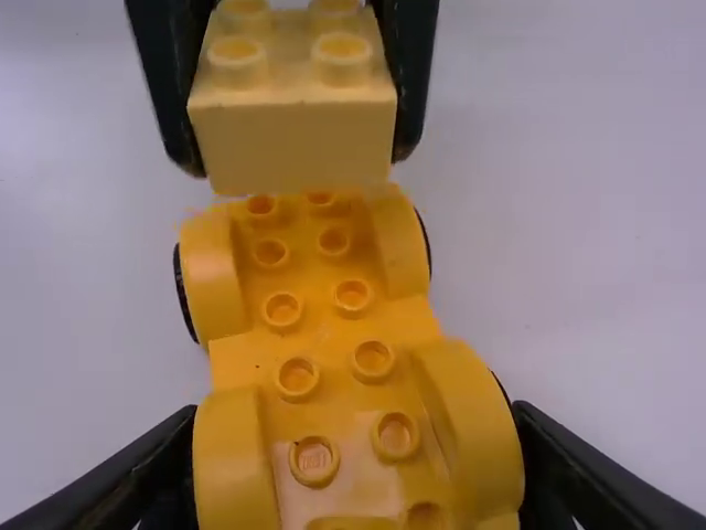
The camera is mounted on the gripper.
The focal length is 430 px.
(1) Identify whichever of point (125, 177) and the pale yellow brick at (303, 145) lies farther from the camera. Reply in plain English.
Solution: When point (125, 177) and the pale yellow brick at (303, 145) are compared by camera distance, the farther is point (125, 177).
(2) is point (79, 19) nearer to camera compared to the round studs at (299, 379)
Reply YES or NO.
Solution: NO
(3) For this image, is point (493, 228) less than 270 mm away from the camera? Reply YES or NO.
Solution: YES
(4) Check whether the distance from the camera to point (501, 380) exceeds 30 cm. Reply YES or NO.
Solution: NO
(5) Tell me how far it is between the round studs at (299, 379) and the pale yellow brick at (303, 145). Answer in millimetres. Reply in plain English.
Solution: A straight line from the round studs at (299, 379) to the pale yellow brick at (303, 145) would be 45 mm long.
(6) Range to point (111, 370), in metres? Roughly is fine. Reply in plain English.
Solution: From the viewpoint of this photo, point (111, 370) is 0.11 m away.
